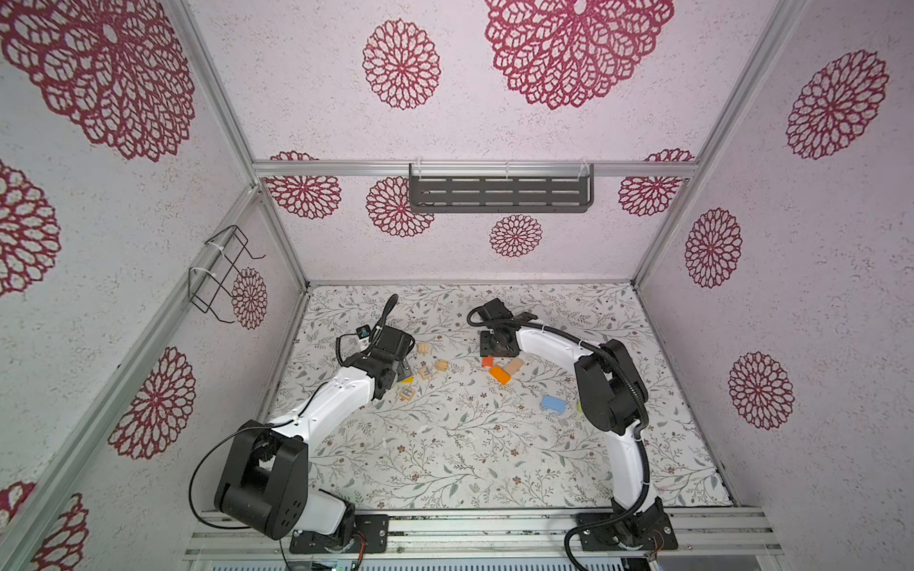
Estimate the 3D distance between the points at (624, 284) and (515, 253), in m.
0.405
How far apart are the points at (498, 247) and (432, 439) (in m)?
0.652
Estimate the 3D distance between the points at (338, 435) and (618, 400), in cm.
67.0
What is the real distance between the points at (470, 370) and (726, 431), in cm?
66.0
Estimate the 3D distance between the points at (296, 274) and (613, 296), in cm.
108.7
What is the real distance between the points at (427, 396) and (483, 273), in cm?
51.0
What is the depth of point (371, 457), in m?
0.861
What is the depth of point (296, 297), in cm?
126.8
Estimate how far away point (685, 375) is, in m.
1.054
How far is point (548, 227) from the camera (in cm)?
113.1
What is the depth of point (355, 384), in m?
0.573
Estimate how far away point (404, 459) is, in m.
0.860
